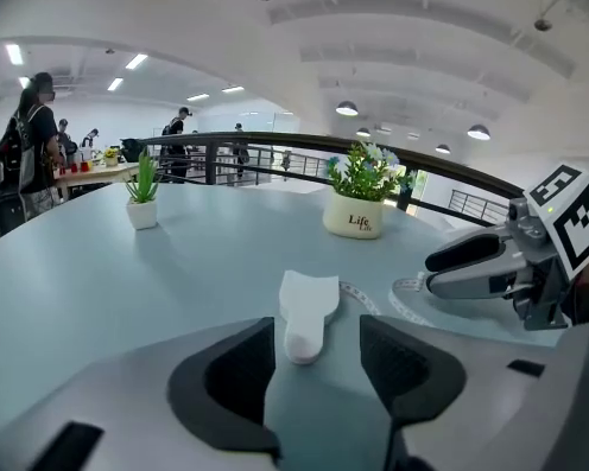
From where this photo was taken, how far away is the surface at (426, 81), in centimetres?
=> The surface at (426, 81) sits about 265.1cm away.
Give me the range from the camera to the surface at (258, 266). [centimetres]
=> 22.8cm or so.
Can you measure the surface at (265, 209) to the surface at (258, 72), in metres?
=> roughly 3.925m
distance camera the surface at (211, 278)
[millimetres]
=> The surface at (211, 278) sits about 196mm away.
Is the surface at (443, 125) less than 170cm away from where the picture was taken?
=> no
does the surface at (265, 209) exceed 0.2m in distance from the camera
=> yes
